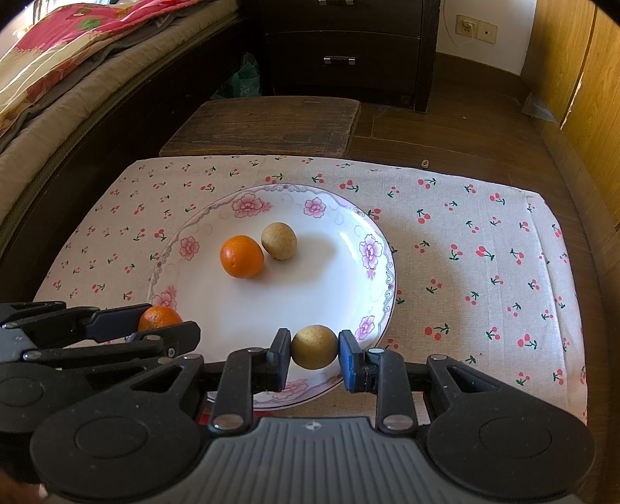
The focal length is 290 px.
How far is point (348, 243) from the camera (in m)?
0.229
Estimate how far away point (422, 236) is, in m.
0.242
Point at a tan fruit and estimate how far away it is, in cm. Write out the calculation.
Position in the image: (314, 346)
Opposite edges: (314, 325), (314, 370)
Size in pixels = 370 - 325 = 45 px
Physical size: about 2.2 cm
Distance from the camera = focal length * physical size / size in pixels = 290 * 2.2 / 45 = 14.2 cm
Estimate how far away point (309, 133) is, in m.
0.338
